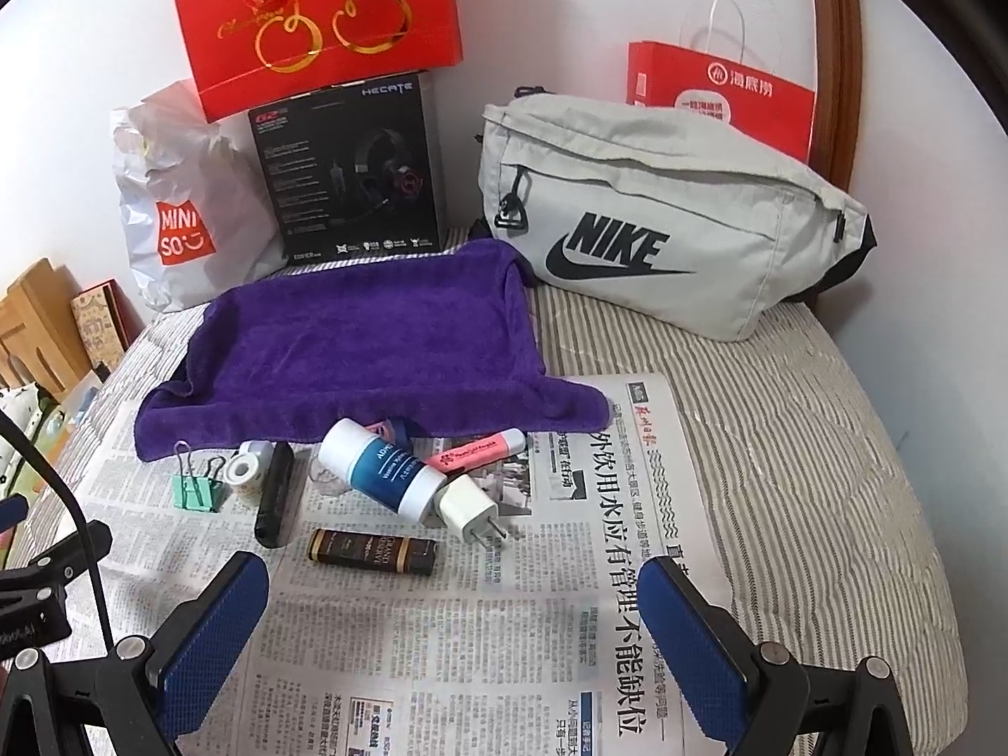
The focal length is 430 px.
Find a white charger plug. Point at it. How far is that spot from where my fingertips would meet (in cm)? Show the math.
Where the fingertips would meet: at (457, 552), depth: about 12.9 cm
White charger plug: at (469, 509), depth: about 24.5 cm
Forward = object depth - fingertip depth = 24.5 - 12.9 = 11.6 cm
Right of the fingertips: about 0.8 cm
Down from the fingertips: about 0.7 cm
Straight-line distance = sqrt(forward^2 + right^2 + down^2) = sqrt(11.6^2 + 0.8^2 + 0.7^2) = 11.6 cm
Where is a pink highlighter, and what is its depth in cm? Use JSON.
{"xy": [477, 457], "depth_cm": 28.6}
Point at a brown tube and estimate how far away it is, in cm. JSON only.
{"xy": [372, 552], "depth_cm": 24.7}
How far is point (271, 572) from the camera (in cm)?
25.0
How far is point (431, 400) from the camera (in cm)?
29.6
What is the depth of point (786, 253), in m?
0.269
